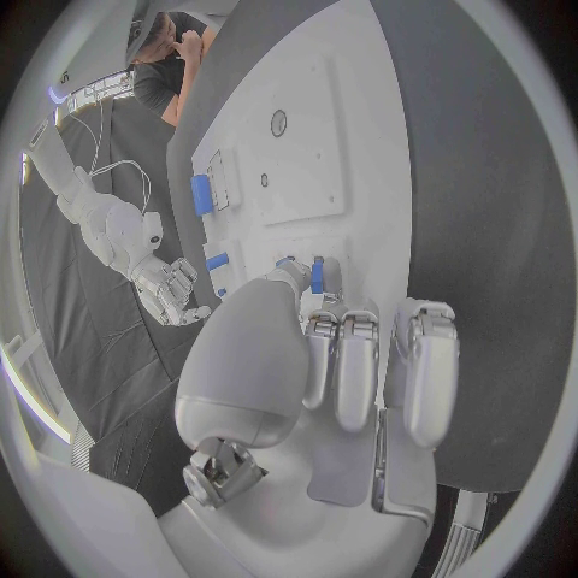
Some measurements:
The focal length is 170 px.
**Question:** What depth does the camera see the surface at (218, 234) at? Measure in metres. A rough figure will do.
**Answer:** 0.28 metres

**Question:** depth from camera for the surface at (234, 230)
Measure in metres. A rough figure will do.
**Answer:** 0.24 metres

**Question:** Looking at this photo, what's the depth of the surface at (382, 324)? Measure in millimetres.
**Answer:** 129 millimetres

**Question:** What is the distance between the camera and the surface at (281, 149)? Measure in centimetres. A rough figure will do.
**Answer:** 13 centimetres

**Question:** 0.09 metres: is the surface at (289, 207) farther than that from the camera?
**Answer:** yes

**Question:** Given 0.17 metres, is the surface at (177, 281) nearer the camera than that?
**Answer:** no

